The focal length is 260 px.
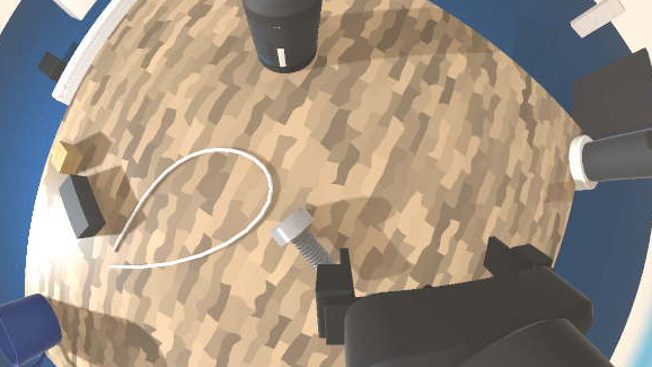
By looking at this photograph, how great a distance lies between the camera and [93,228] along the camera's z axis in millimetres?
211

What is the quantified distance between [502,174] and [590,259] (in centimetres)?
236.1

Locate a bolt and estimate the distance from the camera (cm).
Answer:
(301, 239), 22.0 cm

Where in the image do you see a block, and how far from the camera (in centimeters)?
(81, 207), 19.9 centimeters

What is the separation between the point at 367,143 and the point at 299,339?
0.214m

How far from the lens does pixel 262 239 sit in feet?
0.800

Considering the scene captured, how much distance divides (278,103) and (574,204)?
221.1 cm

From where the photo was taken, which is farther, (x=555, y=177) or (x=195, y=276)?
(x=555, y=177)

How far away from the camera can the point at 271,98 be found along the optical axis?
9.96 inches

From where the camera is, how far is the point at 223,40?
25.3cm

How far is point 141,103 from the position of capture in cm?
24.1

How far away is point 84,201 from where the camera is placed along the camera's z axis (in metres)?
0.206

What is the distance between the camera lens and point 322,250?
0.226 m

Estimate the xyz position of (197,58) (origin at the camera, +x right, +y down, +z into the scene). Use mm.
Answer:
(-146, -140, 249)

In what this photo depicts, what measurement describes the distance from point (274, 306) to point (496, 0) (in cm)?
238.9

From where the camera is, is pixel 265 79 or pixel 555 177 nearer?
pixel 265 79

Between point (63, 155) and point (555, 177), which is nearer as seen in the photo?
point (63, 155)

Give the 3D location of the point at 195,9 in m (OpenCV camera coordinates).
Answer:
(-0.168, -0.217, 0.253)

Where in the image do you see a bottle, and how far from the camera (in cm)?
[283, 18], 16.5 cm

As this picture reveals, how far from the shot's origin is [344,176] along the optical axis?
0.254 m
